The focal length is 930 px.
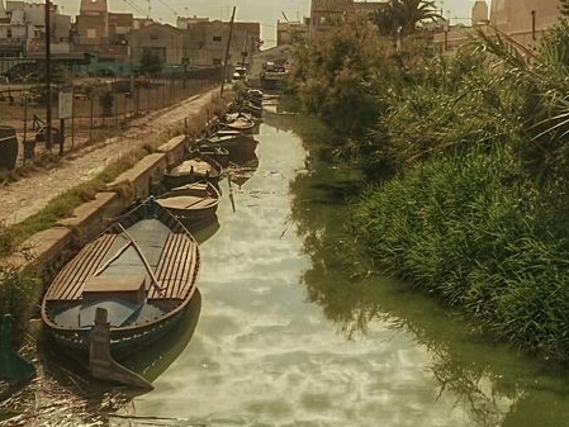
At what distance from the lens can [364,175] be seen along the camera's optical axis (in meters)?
24.3

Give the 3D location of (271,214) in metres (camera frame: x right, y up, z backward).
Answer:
(-0.28, -0.01, -22.60)

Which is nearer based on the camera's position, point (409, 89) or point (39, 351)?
point (39, 351)

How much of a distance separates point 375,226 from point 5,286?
8254mm

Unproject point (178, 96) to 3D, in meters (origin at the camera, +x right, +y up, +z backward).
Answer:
(-5.47, 6.08, -48.16)

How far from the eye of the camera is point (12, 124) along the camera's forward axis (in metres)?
29.2

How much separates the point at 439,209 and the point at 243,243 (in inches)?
192

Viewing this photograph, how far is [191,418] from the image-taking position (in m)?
9.95

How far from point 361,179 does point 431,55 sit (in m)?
4.46

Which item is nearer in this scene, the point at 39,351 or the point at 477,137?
the point at 39,351

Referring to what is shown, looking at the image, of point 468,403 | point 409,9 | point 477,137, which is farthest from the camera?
point 409,9

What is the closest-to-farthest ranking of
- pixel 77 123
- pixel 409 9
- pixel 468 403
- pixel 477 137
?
pixel 468 403
pixel 477 137
pixel 77 123
pixel 409 9

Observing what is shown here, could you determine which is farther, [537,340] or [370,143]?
[370,143]

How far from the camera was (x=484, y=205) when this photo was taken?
14.7 meters

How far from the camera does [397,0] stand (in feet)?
139

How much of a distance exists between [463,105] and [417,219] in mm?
2201

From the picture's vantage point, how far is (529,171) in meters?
13.3

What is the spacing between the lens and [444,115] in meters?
17.7

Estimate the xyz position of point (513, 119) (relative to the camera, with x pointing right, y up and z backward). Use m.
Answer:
(3.24, 1.32, -12.87)

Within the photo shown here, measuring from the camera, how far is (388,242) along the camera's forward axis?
54.6ft

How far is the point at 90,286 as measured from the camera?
38.7 ft

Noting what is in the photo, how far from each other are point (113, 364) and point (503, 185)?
23.9 ft

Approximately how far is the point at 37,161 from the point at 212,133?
13.1 m
